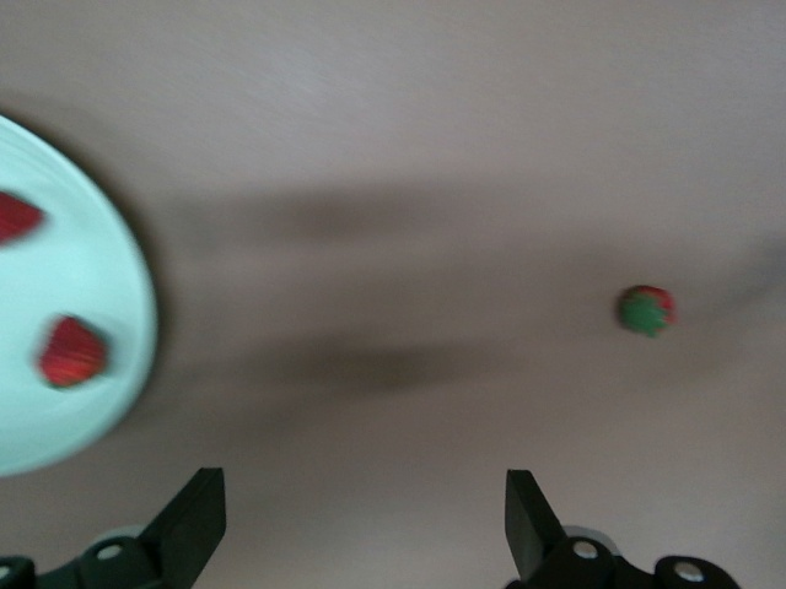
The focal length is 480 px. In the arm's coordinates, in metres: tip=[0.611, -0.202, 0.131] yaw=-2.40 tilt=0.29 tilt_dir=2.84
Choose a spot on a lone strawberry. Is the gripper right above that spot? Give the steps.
Lone strawberry: pixel (645, 311)
Where the gripper would land: (346, 328)
Offset right in the image: about 0.190 m
Offset up in the image: about 0.002 m
Image right, in the arm's axes = (cos(yaw), sin(yaw)) = (cos(-2.40), sin(-2.40)) = (-0.737, -0.675)
Image up, in the arm's axes = (-sin(yaw), cos(yaw)) = (0.675, -0.737)
Move = offset right * image right + offset up * image up = 0.190 * (-0.737, -0.675) + 0.002 * (0.675, -0.737) = (-0.139, -0.130) m
New position = tip + move = (0.611, -0.202) + (-0.139, -0.130) = (0.472, -0.332) m
Distance to move = sqrt((-0.139)^2 + (-0.130)^2) = 0.190 m
Lined up (within 0.02 m)? 0.190 >= 0.02, so no
